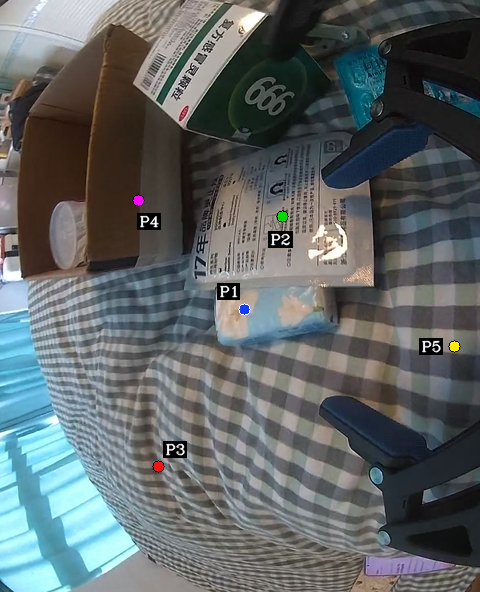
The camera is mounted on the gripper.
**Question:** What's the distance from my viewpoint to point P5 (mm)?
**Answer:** 72 mm.

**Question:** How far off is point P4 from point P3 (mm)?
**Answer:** 271 mm.

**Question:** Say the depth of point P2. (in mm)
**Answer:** 140 mm.

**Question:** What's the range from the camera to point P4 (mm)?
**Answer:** 158 mm.

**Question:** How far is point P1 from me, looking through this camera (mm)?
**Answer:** 148 mm.

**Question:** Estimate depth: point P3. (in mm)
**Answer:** 233 mm.

